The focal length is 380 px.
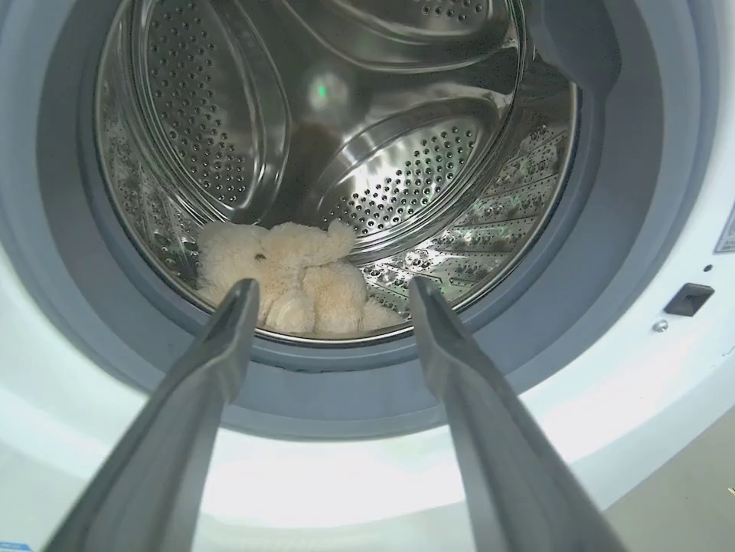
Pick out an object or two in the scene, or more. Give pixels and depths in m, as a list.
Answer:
- steel drum [411, 168]: 0.574 m

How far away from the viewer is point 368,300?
0.437m

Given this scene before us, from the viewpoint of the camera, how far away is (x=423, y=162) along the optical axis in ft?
1.880

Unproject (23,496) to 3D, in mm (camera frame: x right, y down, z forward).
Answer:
(-257, 166, 255)

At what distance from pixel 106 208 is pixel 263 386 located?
0.535 feet

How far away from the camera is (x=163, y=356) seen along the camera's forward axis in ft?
0.760

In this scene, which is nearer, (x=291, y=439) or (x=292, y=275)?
(x=291, y=439)

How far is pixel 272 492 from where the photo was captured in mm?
303

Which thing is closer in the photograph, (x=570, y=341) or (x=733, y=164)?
(x=733, y=164)

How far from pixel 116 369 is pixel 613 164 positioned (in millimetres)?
304

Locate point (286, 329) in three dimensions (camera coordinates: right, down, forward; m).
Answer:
(-0.078, 0.050, 0.349)

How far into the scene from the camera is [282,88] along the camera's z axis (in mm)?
477

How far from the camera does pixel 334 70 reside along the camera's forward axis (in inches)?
18.67

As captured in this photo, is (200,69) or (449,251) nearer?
(200,69)

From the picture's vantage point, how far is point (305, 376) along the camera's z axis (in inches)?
11.96

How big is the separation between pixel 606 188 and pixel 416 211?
39.2cm

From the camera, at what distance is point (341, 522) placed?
1.041 feet

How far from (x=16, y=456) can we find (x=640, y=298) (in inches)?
16.12
